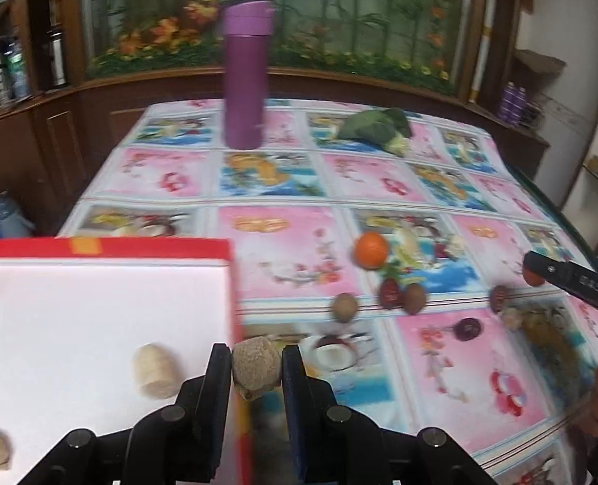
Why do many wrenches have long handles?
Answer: A longer handle gives more leverage, so it takes less force to turn a tight bolt.
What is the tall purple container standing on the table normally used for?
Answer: Holding drinks
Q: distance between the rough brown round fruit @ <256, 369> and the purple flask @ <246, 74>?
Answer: 39.4 centimetres.
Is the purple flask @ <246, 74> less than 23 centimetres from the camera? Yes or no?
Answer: No.
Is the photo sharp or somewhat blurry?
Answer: The photo is somewhat blurry, with soft edges on many of the objects.
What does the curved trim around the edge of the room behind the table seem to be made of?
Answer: Brown wood
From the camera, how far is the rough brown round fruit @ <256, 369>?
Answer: 11.8 centimetres.
